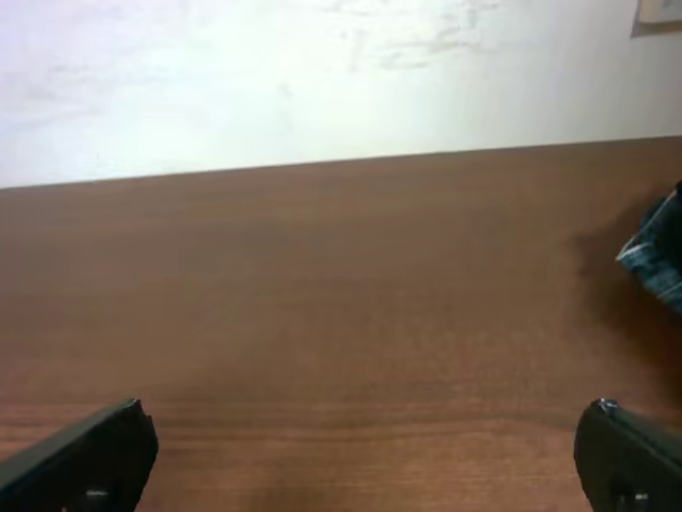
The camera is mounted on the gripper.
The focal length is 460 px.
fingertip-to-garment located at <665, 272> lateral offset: right: 8.3in
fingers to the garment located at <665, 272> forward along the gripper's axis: 8.5in
